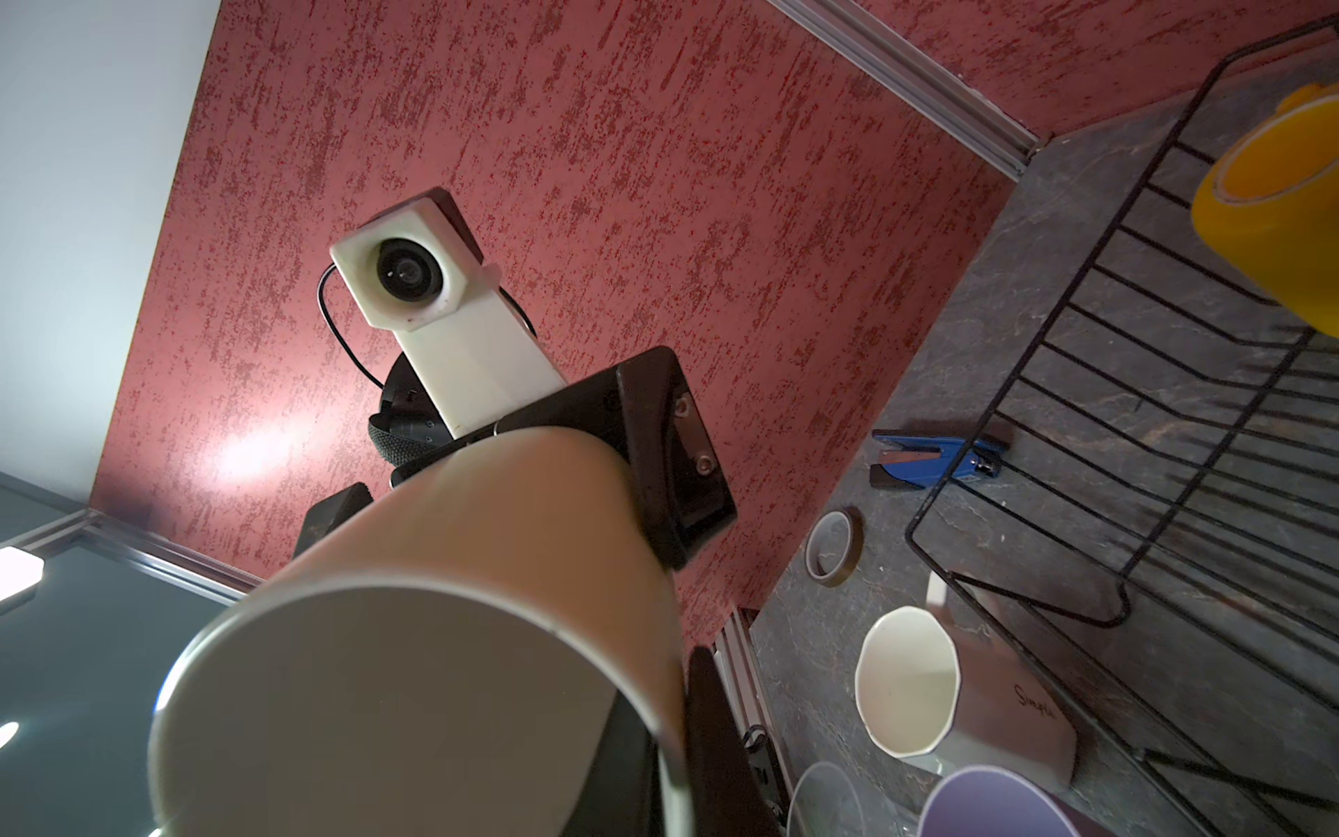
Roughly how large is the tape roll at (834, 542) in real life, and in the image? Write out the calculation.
Real size ≈ 9.2 cm
Edges: (821, 584), (845, 510)
Size in the image = √((845 - 821)² + (584 - 510)²) = 78 px
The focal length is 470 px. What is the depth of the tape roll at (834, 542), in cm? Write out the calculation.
Depth = focal length × real size / size in the image = 470 × 9.2 / 78 = 55.4 cm
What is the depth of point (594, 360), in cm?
66.9
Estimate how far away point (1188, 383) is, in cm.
32.4
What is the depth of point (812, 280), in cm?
65.9
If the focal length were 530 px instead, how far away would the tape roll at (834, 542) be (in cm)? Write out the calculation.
Depth = focal length × real size / size in the image = 530 × 9.2 / 78 = 62.5 cm
